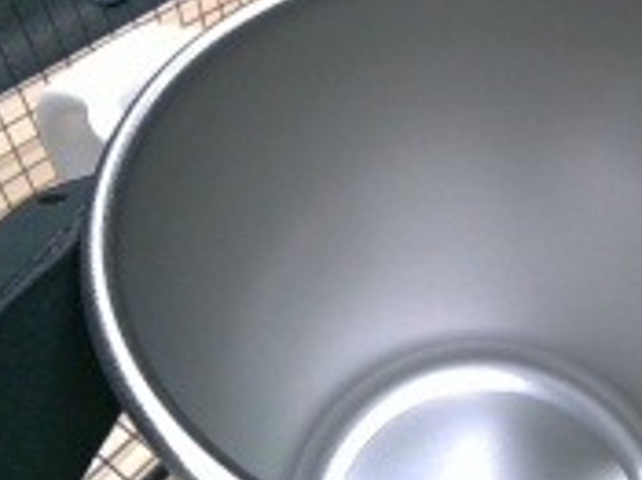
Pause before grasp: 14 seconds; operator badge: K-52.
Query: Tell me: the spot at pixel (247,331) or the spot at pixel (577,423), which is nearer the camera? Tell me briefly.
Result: The spot at pixel (247,331), by the look of it.
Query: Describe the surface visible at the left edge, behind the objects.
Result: It is a pale tan surface with a grid of dark lines across it.
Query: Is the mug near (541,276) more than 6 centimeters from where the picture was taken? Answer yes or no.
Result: Yes
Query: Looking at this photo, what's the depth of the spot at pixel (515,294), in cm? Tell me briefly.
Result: It's roughly 14.1 centimeters from the lens.
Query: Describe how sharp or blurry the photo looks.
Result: The photo is soft and somewhat blurry, with little fine detail.
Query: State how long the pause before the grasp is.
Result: 14 seconds
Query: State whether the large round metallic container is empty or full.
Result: It looks empty, with its bare inner wall and base in view.
